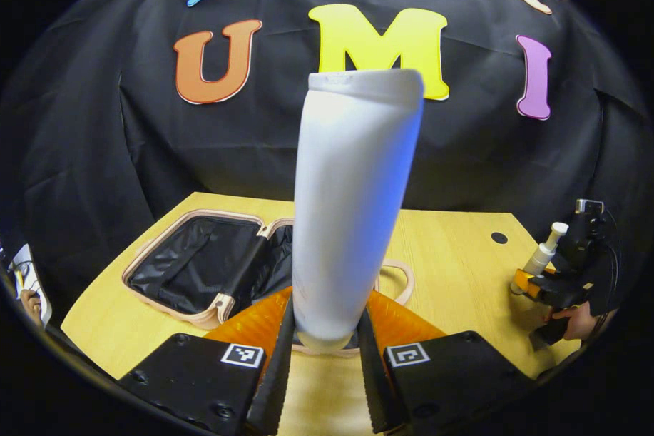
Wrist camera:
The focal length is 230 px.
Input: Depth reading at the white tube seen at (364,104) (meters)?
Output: 0.059 meters
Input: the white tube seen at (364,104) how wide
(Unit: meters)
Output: 0.037 meters
